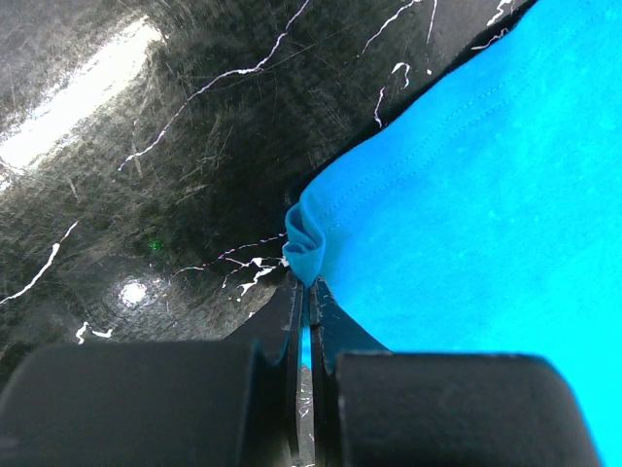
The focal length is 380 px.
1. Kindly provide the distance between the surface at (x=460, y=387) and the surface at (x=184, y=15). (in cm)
Looks like 12.1 cm.
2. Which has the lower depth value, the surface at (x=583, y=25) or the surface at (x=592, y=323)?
Should be the surface at (x=583, y=25).
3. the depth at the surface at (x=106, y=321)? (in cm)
Depth: 13.8 cm.
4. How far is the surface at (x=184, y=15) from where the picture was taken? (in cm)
11.0 cm or so.
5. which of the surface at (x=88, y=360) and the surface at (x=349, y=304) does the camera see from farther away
Probably the surface at (x=349, y=304).
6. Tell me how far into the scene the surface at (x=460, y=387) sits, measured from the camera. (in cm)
Around 3.4 cm.
